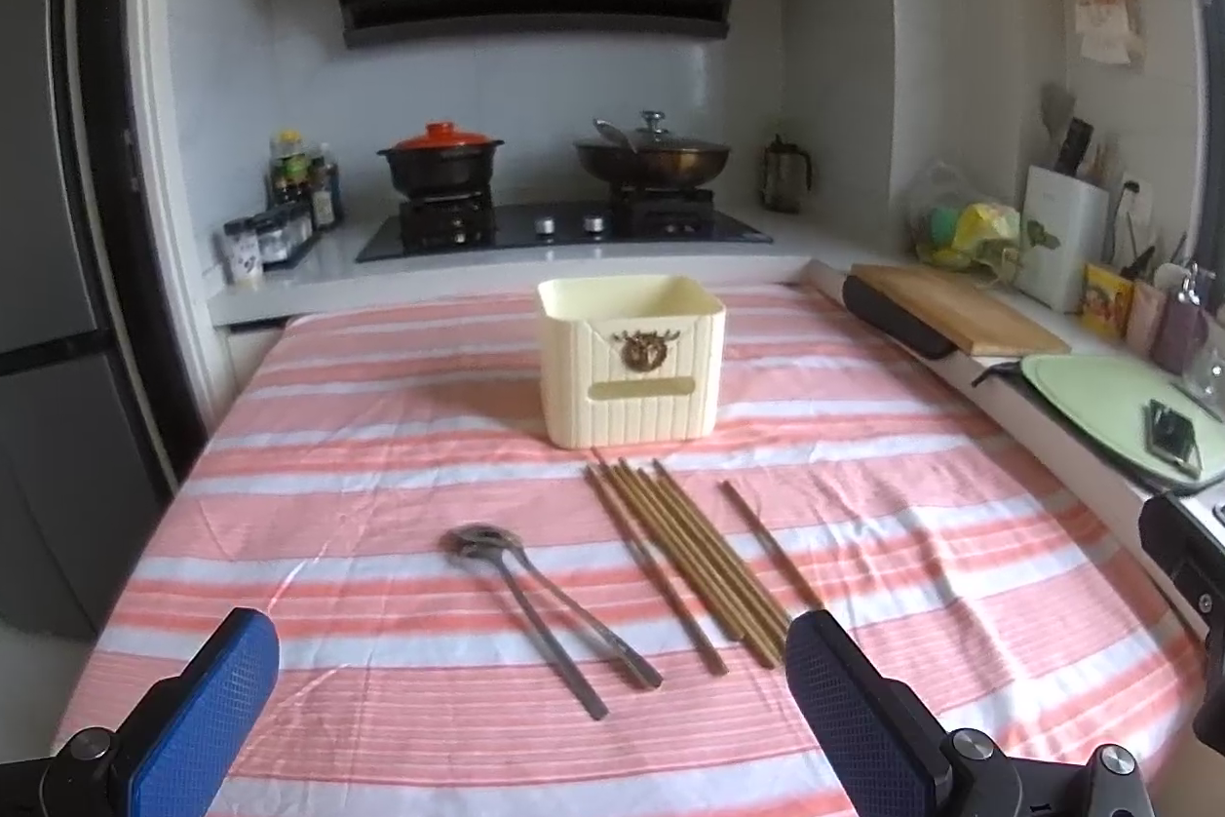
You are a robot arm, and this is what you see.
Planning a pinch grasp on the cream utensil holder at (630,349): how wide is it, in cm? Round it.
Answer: 16 centimeters
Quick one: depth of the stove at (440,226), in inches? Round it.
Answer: 43 inches
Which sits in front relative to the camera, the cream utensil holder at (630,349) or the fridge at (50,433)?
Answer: the cream utensil holder
